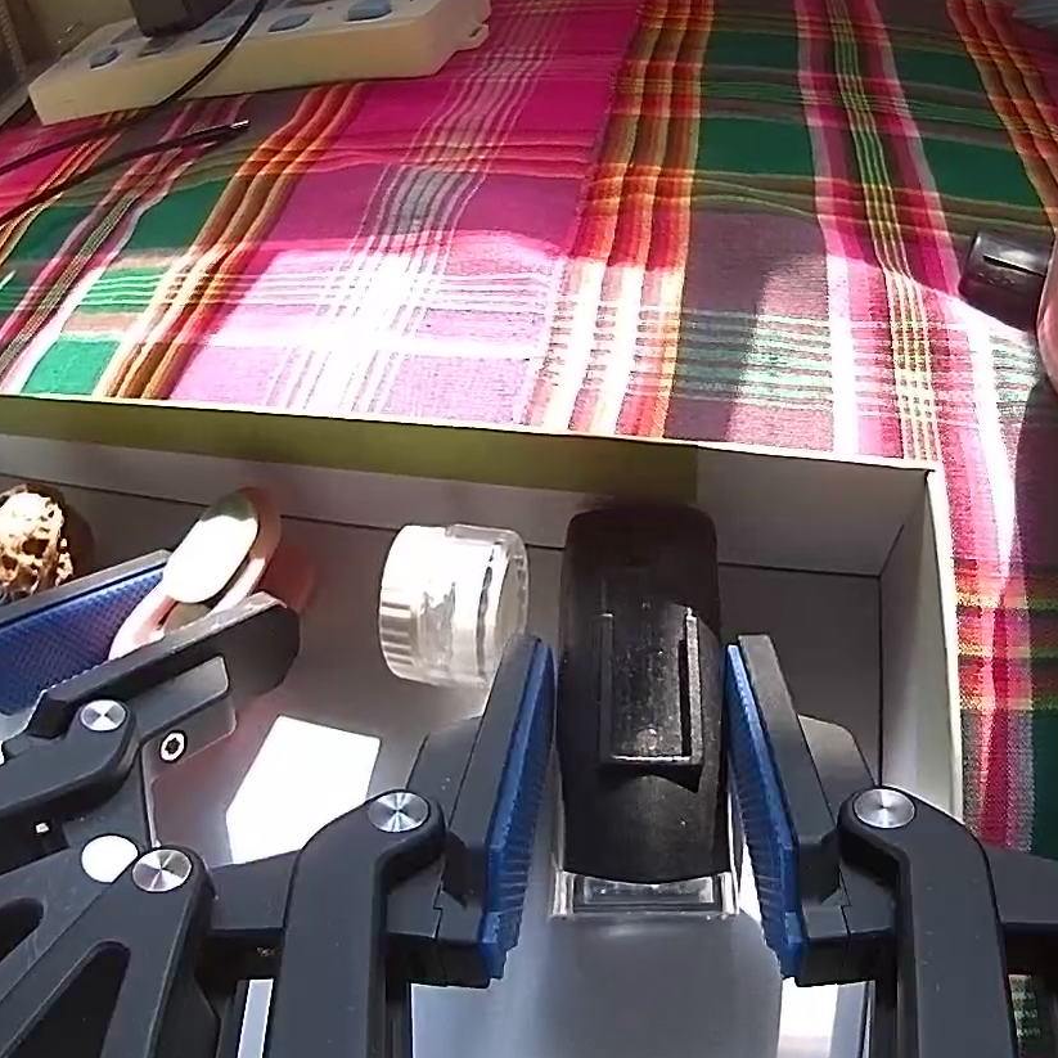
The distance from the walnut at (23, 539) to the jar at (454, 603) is 0.10 meters.
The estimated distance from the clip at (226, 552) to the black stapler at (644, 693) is 0.08 meters.
